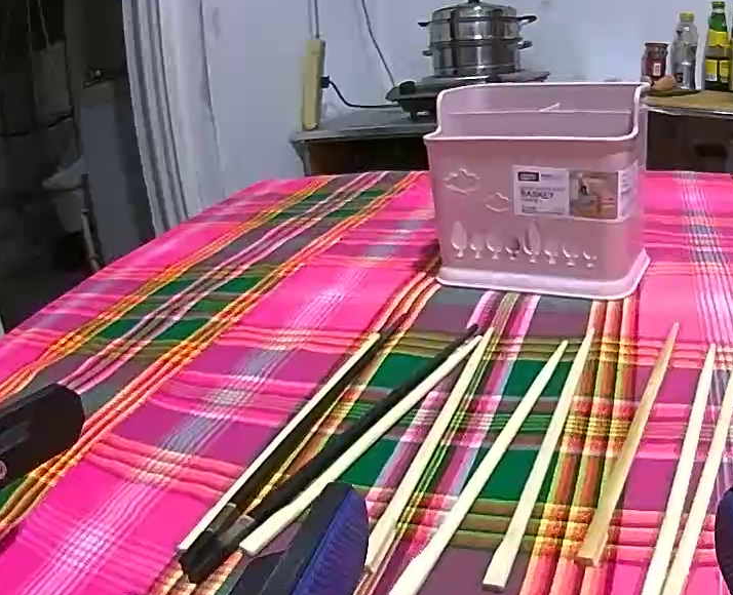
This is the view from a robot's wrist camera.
Input: Tell me if the pink utensil basket @ 538,189 is beyond 20 centimeters from the camera. Answer yes or no.
Output: Yes
Input: Check: pixel 6,160 nearer than 200 centimeters to camera? Answer yes or no.
Output: No
Input: Estimate the real-world distance between the pink utensil basket @ 538,189 and pixel 711,181.
Output: 38.8 centimeters
Input: Tell me how far into the scene pixel 127,105 sits, measured from the camera.
Output: 181.0 centimeters
Input: Compute the depth of pixel 157,134 in camera coordinates.
Output: 142.9 centimeters
Input: How much farther from the camera is pixel 561,270 than pixel 102,561?
Output: 16.6 centimeters
Input: Can you tell me whether pixel 711,181 or pixel 569,158 is closer to the camera?
Output: Pixel 569,158
Input: Estimate how far pixel 127,105 lies from pixel 561,270 in the physical scene.
Output: 175.7 centimeters
